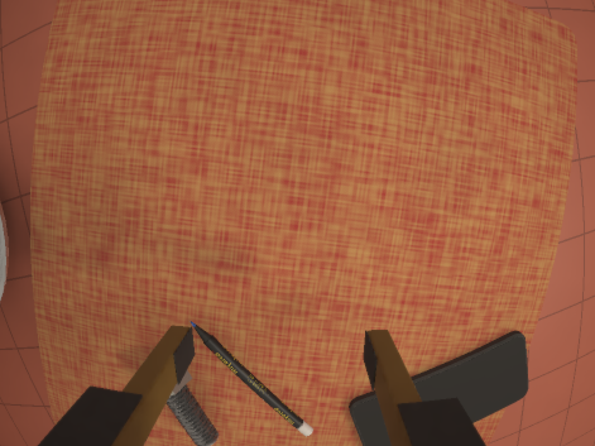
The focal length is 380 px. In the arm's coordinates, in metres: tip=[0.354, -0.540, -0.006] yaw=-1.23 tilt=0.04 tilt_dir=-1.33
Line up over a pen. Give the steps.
Pen: at (253, 382)
Spot straight below the gripper: (280, 288)
Gap right in the picture ≈ -0.019 m
Gap up in the picture ≈ -0.065 m
Picture right, in the arm's axes = (cos(yaw), sin(yaw)) = (cos(-1.23), sin(-1.23)) = (0.334, -0.942)
Picture up, in the arm's axes = (-sin(yaw), cos(yaw)) = (0.942, 0.334)
Move = gap right × picture right + gap up × picture up = -0.019 × (0.334, -0.942) + (-0.065) × (0.942, 0.334) = (-0.068, -0.004) m
Target = tip + move = (0.354, -0.540) + (-0.068, -0.004) = (0.286, -0.544) m
Length of the move = √((-0.068)² + (-0.004)²) = 0.068 m
Lined up already (within 0.02 m)? 0.068 ≥ 0.02, so no
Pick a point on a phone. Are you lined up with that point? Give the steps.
Phone: at (460, 377)
Spot straight below the gripper: (280, 288)
Gap right in the picture ≈ 0.130 m
Gap up in the picture ≈ -0.071 m
Picture right, in the arm's axes = (cos(yaw), sin(yaw)) = (cos(-1.23), sin(-1.23)) = (0.334, -0.942)
Picture up, in the arm's axes = (-sin(yaw), cos(yaw)) = (0.942, 0.334)
Move = gap right × picture right + gap up × picture up = 0.130 × (0.334, -0.942) + (-0.071) × (0.942, 0.334) = (-0.023, -0.146) m
Target = tip + move = (0.354, -0.540) + (-0.023, -0.146) = (0.331, -0.686) m
Length of the move = √((-0.023)² + (-0.146)²) = 0.148 m
Lined up (within 0.02 m)? 0.148 ≥ 0.02, so no
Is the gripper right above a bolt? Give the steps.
Bolt: at (191, 415)
Spot straight below the gripper: (280, 288)
Gap right in the picture ≈ -0.061 m
Gap up in the picture ≈ -0.085 m
Picture right, in the arm's axes = (cos(yaw), sin(yaw)) = (cos(-1.23), sin(-1.23)) = (0.334, -0.942)
Picture up, in the arm's axes = (-sin(yaw), cos(yaw)) = (0.942, 0.334)
Move = gap right × picture right + gap up × picture up = -0.061 × (0.334, -0.942) + (-0.085) × (0.942, 0.334) = (-0.100, 0.029) m
Target = tip + move = (0.354, -0.540) + (-0.100, 0.029) = (0.254, -0.511) m
Length of the move = √((-0.100)² + 0.029²) = 0.104 m
Lined up (within 0.02 m)? 0.104 ≥ 0.02, so no
